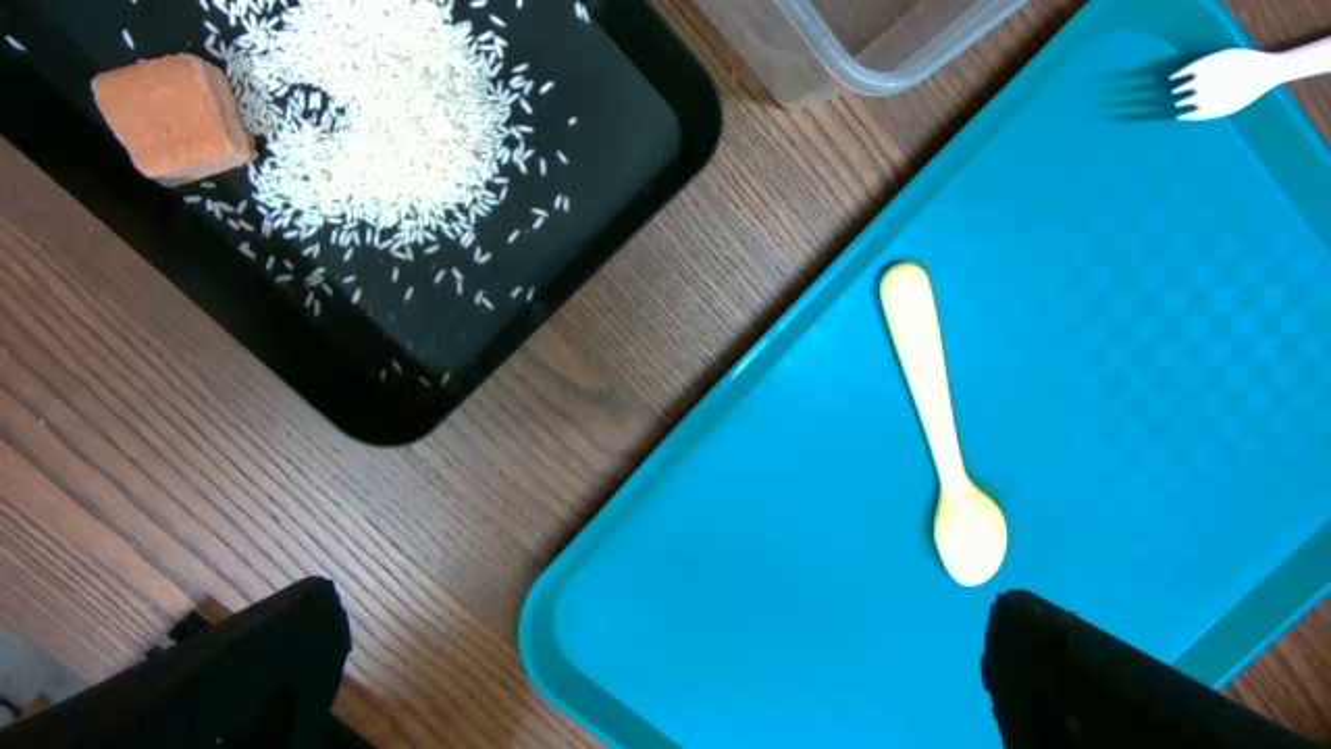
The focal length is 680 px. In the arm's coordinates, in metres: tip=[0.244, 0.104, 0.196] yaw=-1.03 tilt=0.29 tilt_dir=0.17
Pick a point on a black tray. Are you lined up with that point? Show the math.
Black tray: pixel (385, 360)
Spot straight below the gripper: (615, 367)
Offset right in the picture ≈ -0.096 m
Offset up in the picture ≈ 0.004 m
Picture right, in the arm's axes = (cos(yaw), sin(yaw)) = (cos(-1.03), sin(-1.03)) = (0.515, -0.857)
Picture up, in the arm's axes = (-sin(yaw), cos(yaw)) = (0.857, 0.515)
Move = offset right × picture right + offset up × picture up = -0.096 × (0.515, -0.857) + 0.004 × (0.857, 0.515) = (-0.046, 0.084) m
Target = tip + move = (0.244, 0.104) + (-0.046, 0.084) = (0.198, 0.188) m
Distance to move = √((-0.046)² + 0.084²) = 0.096 m
Lined up (within 0.02 m)? 0.096 ≥ 0.02, so no
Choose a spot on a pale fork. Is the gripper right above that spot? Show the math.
Pale fork: pixel (1232, 75)
Spot straight below the gripper: (615, 367)
Offset right in the picture ≈ 0.249 m
Offset up in the picture ≈ 0.123 m
Picture right, in the arm's axes = (cos(yaw), sin(yaw)) = (cos(-1.03), sin(-1.03)) = (0.515, -0.857)
Picture up, in the arm's axes = (-sin(yaw), cos(yaw)) = (0.857, 0.515)
Move = offset right × picture right + offset up × picture up = 0.249 × (0.515, -0.857) + 0.123 × (0.857, 0.515) = (0.234, -0.150) m
Target = tip + move = (0.244, 0.104) + (0.234, -0.150) = (0.478, -0.046) m
Distance to move = √(0.234² + (-0.150)²) = 0.278 m
Lined up (within 0.02 m)? 0.278 ≥ 0.02, so no
